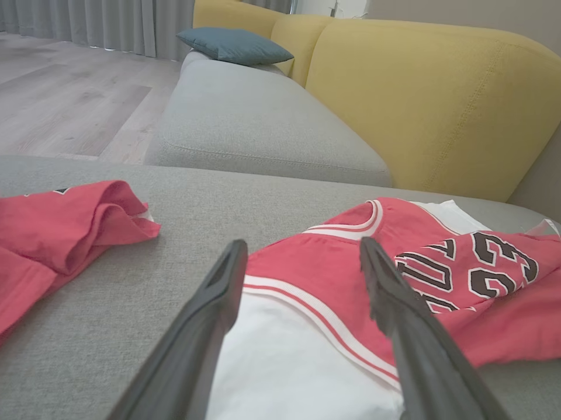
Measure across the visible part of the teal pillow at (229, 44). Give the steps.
True size ~ 64.5 cm
Endpoints: (178, 34), (293, 57)
Size in the image = sqrt((293 - 178)**2 + (57 - 34)**2) = 117 px
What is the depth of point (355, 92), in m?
0.999
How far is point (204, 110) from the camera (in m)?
0.661
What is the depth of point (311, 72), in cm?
145.7
